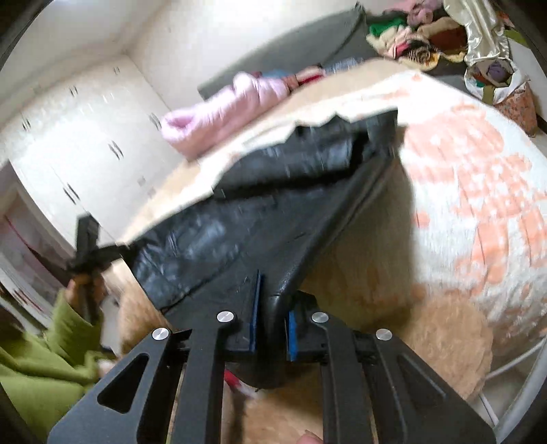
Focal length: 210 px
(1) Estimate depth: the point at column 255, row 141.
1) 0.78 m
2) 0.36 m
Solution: 1
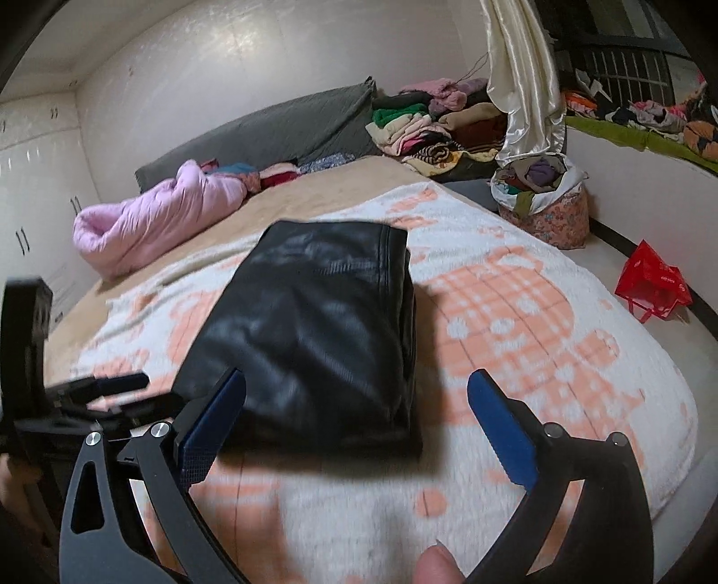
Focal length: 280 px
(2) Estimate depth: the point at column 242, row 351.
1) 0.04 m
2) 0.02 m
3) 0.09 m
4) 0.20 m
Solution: 4
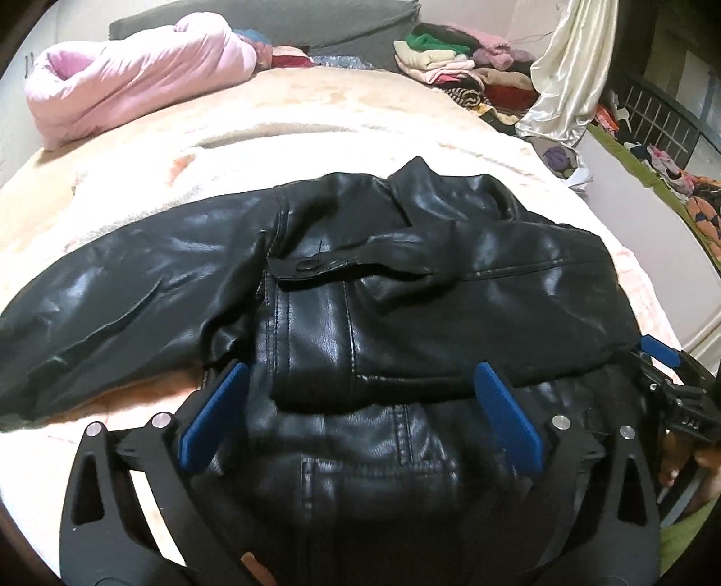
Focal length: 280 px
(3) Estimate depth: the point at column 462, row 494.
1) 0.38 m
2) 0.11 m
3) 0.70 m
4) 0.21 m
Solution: 2
